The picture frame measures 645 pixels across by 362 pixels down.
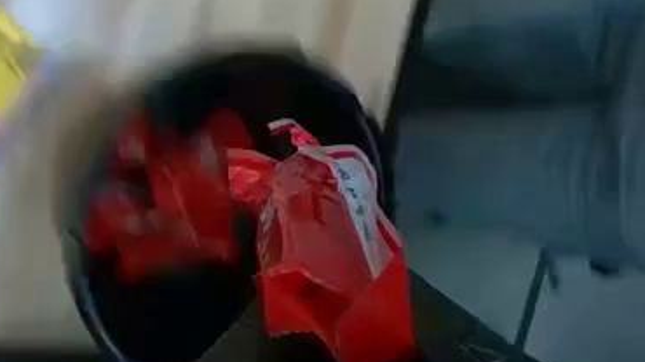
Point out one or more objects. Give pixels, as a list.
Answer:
- red candy [326,234]

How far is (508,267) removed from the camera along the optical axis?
206.6 centimetres

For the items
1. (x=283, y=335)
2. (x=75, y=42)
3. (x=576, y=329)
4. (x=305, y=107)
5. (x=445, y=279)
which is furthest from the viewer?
(x=576, y=329)

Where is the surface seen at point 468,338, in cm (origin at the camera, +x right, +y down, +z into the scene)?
(1.8, 1.9, 7.1)

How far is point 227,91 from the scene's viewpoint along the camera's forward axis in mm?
318

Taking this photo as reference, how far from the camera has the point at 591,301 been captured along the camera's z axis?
2.195 meters

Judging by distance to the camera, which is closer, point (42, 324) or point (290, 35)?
point (42, 324)

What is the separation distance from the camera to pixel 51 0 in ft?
1.059

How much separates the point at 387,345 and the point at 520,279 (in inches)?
86.29

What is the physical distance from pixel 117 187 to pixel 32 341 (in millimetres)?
121

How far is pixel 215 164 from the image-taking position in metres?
0.346

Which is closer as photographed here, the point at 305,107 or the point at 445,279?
the point at 305,107

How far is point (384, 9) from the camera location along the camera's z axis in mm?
471

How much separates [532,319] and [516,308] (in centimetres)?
8.1

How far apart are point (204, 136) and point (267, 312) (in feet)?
0.896

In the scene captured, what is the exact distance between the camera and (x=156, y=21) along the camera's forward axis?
362mm

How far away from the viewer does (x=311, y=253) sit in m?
0.087

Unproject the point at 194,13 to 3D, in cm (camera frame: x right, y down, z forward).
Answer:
(-8.7, -11.4, 37.6)
